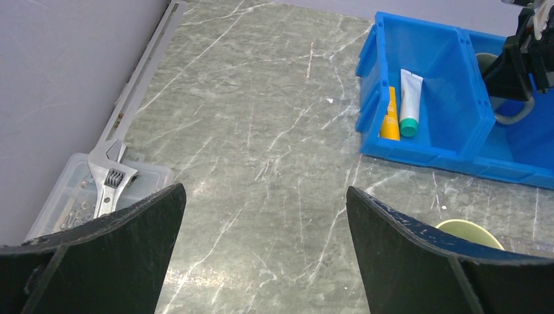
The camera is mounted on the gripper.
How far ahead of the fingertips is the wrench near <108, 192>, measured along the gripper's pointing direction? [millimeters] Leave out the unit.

99

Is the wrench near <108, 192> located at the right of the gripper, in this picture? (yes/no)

No

